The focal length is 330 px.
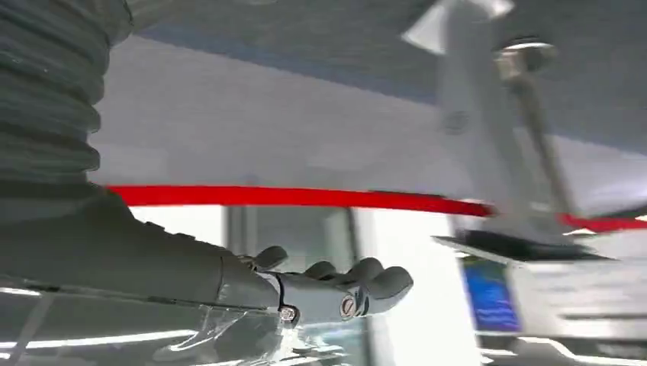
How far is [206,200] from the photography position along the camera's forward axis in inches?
29.34

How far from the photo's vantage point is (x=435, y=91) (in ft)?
6.691
